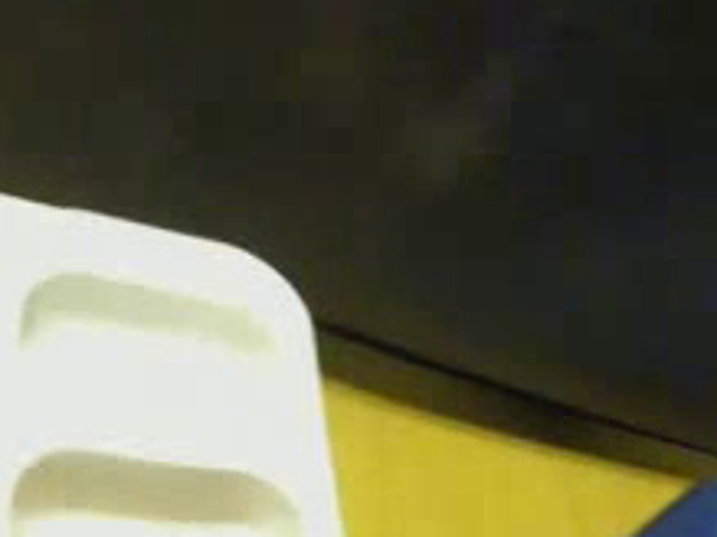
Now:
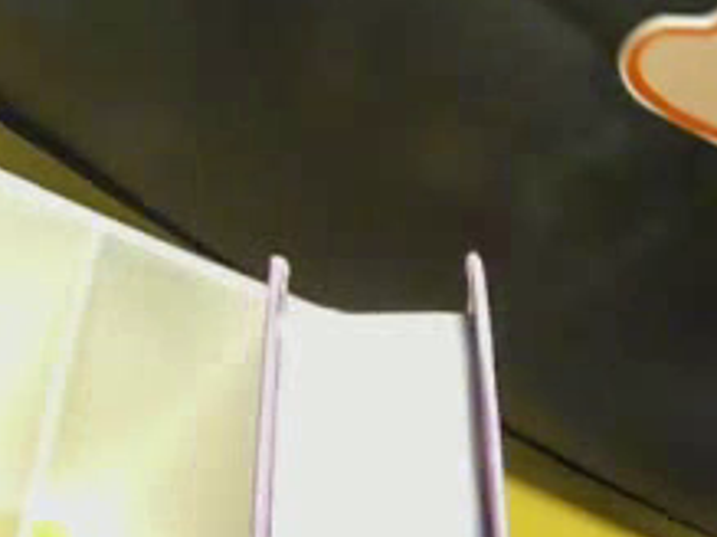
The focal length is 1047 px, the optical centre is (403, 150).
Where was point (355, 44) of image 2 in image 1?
out of view
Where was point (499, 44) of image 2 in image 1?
out of view
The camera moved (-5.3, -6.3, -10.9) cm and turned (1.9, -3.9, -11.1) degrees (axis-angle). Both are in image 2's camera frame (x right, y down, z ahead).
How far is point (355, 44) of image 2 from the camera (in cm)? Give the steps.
In image 1: out of view, so can't triangulate
Estimated depth: about 53.1 cm
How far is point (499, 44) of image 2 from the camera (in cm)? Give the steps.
In image 1: out of view, so can't triangulate
Estimated depth: about 51.2 cm
